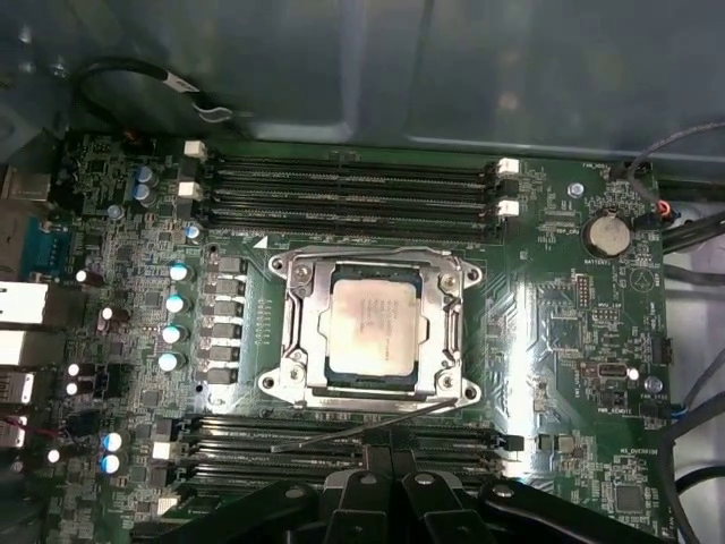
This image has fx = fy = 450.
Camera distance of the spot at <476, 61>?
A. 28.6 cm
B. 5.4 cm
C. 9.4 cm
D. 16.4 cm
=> D. 16.4 cm
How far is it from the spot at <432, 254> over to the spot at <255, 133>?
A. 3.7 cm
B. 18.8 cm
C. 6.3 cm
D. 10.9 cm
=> D. 10.9 cm
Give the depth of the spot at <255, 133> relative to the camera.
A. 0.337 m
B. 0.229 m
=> B. 0.229 m
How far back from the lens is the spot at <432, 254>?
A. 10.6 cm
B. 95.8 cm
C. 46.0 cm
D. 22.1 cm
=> D. 22.1 cm
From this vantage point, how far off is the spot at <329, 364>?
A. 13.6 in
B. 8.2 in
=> B. 8.2 in
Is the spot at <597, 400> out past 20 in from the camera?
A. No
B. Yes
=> A. No
